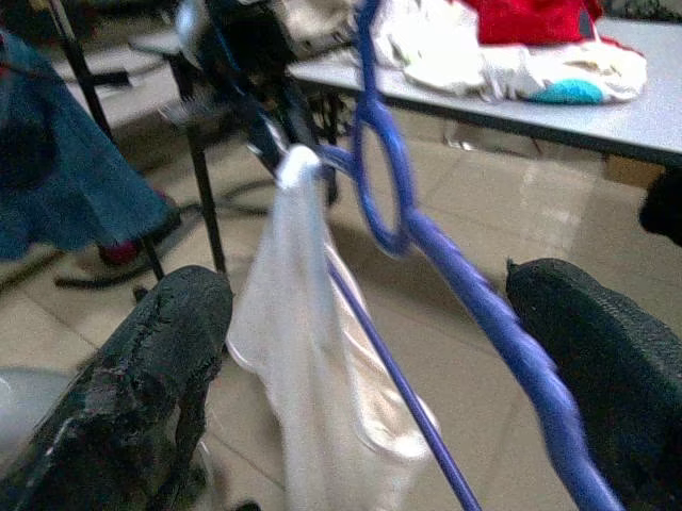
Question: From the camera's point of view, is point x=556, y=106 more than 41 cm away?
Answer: Yes

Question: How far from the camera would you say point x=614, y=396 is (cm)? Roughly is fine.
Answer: Around 7 cm.

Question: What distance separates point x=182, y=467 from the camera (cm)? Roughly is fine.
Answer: Its depth is about 7 cm.

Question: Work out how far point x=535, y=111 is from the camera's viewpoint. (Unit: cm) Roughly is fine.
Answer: Approximately 57 cm.

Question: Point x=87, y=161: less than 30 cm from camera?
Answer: No

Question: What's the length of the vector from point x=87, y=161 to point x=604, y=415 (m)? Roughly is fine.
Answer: About 0.89 m, straight-line.

